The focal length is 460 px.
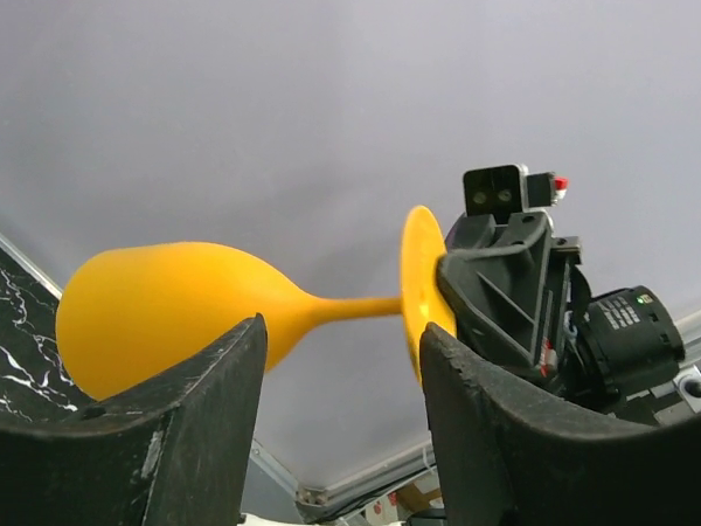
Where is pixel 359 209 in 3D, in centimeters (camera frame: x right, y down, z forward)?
(1.1, -6.7, 58.1)

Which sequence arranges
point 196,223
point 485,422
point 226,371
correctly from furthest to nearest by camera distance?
point 196,223
point 226,371
point 485,422

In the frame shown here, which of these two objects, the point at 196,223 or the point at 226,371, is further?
the point at 196,223

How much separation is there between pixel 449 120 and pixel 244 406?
468mm

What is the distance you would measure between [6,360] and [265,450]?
44.2cm

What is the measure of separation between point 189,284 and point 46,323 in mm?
524

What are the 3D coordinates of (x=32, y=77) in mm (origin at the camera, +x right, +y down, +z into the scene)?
(-390, -227, 552)

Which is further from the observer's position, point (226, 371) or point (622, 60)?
point (622, 60)

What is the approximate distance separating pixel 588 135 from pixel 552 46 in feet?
0.350

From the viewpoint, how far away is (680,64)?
0.472 m

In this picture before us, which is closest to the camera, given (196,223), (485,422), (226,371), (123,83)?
(485,422)

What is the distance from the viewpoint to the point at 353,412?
2.474 ft

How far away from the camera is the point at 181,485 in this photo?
77 mm

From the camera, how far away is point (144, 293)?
0.198 meters

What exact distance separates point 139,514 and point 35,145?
67.4cm

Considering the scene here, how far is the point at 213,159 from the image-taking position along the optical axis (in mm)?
570

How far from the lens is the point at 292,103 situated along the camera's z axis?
530mm

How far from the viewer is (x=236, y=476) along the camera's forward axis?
113mm

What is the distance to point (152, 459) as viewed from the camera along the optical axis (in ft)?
0.213

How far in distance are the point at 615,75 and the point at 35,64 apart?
2.179 ft

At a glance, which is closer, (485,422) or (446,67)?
(485,422)

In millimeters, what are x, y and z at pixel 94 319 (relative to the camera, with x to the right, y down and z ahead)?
(-114, 25, 201)

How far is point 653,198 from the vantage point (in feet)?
1.774
